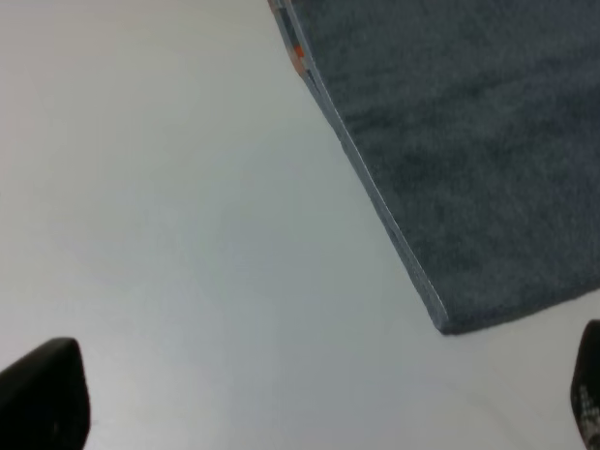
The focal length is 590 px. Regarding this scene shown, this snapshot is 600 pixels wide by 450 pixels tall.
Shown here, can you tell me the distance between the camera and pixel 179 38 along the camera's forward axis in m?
0.480

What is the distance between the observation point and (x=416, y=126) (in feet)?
1.374

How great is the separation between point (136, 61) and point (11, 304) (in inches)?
8.28

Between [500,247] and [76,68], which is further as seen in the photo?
[76,68]

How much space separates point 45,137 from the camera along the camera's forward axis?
42.8 centimetres

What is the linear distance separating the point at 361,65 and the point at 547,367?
0.245 m

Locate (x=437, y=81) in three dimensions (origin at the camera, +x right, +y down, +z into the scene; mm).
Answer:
(102, -106, 437)

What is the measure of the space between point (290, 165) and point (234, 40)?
13.2 centimetres

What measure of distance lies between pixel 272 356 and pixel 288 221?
0.093 metres

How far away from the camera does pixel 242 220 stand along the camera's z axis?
1.297ft

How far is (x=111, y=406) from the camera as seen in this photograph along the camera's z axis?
0.334 m

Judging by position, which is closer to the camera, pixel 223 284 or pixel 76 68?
pixel 223 284

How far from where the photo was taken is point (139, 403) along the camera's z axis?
1.098 ft

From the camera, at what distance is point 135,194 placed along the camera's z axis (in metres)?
0.405

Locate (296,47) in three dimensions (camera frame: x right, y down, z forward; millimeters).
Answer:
(-3, -141, 469)

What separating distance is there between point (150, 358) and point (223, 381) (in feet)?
0.149

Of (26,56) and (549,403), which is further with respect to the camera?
(26,56)

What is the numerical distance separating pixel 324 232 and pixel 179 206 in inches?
3.95

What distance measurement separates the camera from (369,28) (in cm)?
46.4

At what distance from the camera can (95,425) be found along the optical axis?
328mm

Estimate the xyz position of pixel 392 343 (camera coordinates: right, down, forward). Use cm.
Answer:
(5.5, 7.1, 35.4)
